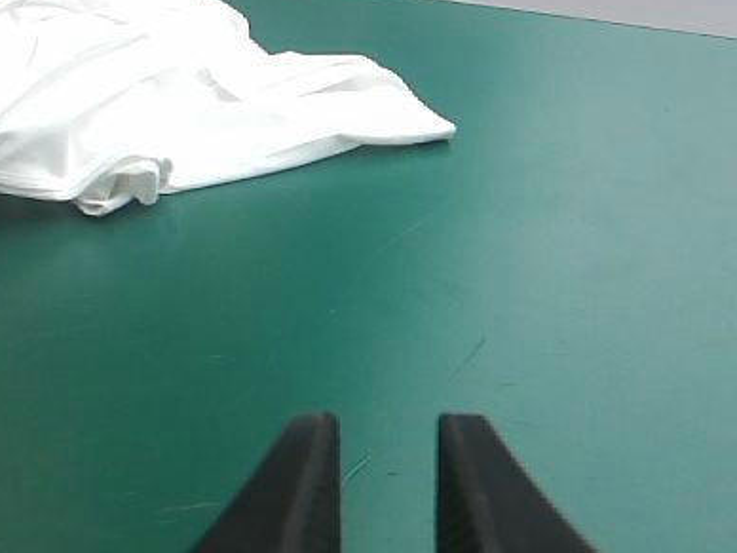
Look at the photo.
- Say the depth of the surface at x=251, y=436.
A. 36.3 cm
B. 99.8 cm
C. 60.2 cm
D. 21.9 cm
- A.
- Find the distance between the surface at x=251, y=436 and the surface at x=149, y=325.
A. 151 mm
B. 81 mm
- B.
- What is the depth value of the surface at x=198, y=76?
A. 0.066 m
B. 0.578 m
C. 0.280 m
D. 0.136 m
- B.
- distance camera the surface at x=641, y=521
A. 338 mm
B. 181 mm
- A.
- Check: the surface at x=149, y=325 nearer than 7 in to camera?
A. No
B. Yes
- A.
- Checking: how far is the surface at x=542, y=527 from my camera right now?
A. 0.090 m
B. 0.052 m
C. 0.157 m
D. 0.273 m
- A.
